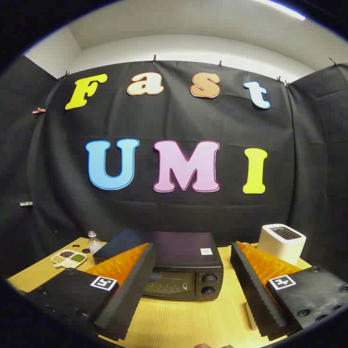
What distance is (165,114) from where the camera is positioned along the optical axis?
34.00 inches

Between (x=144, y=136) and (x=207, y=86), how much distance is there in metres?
0.571

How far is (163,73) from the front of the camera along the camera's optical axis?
2.854 ft

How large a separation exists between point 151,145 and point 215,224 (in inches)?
24.33

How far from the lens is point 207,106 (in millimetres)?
878

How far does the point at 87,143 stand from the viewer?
0.837m

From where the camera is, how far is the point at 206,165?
2.801 ft

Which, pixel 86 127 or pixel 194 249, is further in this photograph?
pixel 86 127

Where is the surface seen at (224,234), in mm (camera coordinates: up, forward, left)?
(-405, 831, -289)

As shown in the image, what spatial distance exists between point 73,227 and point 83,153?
0.521m

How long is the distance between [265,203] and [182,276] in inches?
31.50

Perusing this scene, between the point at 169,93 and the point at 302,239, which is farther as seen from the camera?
the point at 169,93

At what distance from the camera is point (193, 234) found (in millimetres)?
485

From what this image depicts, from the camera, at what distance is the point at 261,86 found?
89.6cm

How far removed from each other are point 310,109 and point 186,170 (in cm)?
109.4

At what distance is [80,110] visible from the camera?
84.1cm

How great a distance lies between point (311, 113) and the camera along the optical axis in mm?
749

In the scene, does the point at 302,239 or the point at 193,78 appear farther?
the point at 193,78

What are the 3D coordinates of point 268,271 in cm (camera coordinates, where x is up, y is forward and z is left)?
(-7.7, 7.5, -6.3)

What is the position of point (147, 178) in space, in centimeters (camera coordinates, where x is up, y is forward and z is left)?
(-2.7, 84.7, 14.3)

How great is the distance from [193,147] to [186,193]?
0.291 m
